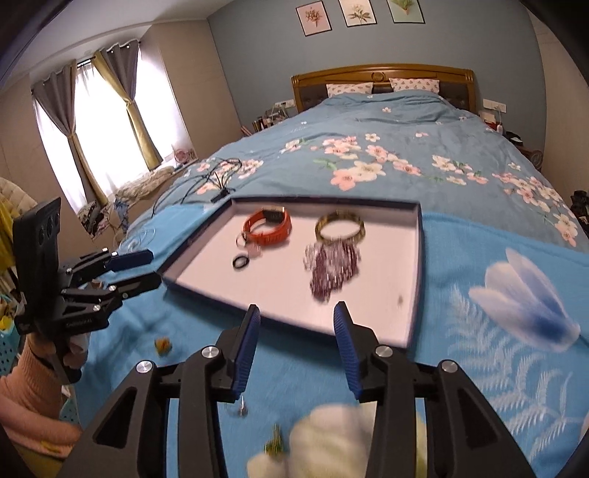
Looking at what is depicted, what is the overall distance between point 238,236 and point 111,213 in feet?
6.614

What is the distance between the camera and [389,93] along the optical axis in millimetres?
1371

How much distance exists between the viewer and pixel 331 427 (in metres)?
0.123

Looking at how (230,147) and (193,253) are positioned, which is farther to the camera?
(230,147)

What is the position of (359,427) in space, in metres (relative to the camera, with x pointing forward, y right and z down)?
(0.118, 0.044, 0.120)

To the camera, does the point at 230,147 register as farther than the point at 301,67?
No

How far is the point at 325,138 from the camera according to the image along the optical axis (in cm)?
76.6

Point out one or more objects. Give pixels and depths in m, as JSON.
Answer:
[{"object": "floral-quilted bed", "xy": [405, 146], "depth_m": 0.708}]

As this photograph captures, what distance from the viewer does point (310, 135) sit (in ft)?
2.782

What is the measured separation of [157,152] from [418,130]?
249.8cm

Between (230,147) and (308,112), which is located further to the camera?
(308,112)

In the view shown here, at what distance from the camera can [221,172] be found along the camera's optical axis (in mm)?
949

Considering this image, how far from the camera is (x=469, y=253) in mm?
197

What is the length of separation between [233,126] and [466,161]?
9.012 ft

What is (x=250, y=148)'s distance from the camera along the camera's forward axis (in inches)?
43.89

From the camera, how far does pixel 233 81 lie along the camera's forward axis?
2.155m

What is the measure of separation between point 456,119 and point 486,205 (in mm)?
1122

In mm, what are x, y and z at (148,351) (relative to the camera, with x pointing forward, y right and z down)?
(202, -169, 111)
